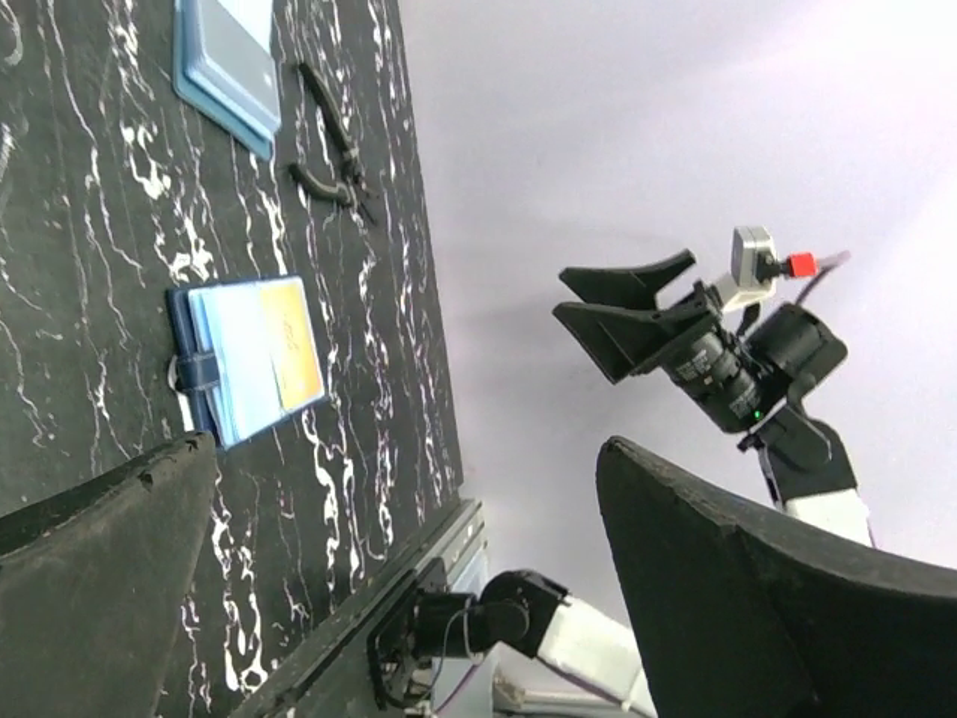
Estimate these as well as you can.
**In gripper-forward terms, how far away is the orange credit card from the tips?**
23.2 centimetres

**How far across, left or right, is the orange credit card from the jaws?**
Left: 8.5 centimetres

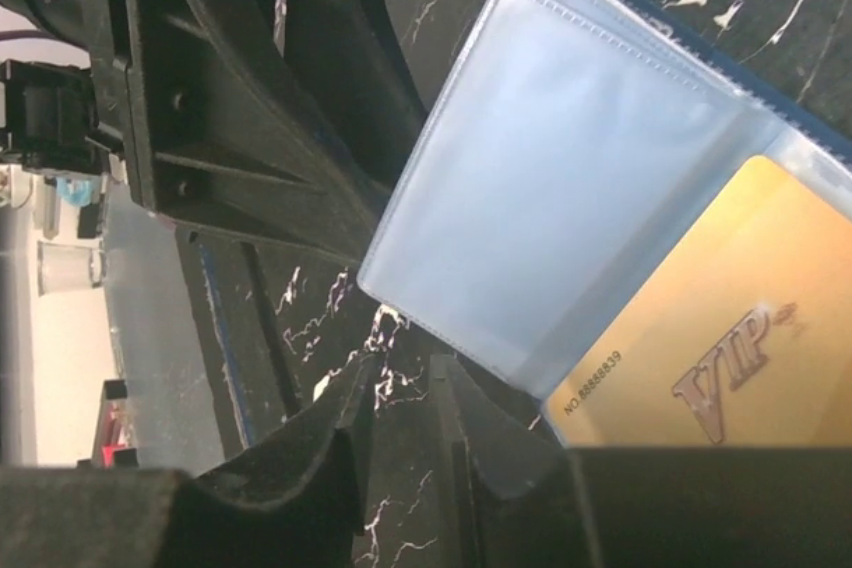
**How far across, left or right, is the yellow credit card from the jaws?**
Right: 7.5 centimetres

